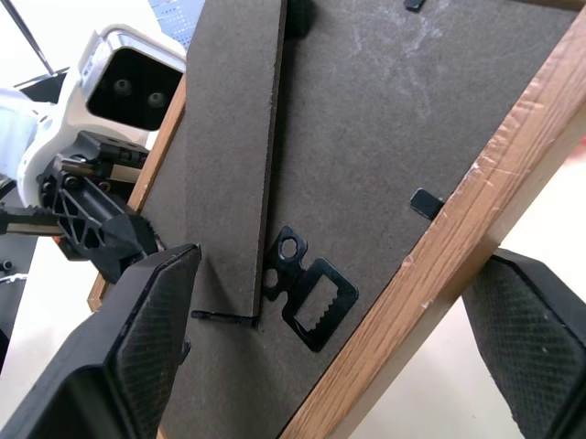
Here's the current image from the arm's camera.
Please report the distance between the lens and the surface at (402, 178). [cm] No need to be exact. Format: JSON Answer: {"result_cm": 8}
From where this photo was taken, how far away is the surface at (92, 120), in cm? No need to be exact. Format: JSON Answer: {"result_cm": 16}
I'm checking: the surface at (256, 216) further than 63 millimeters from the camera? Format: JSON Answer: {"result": true}
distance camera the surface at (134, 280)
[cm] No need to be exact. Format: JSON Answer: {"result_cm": 7}
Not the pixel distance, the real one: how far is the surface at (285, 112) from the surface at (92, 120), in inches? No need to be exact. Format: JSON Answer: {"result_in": 4}
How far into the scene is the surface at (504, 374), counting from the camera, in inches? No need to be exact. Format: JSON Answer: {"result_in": 3}
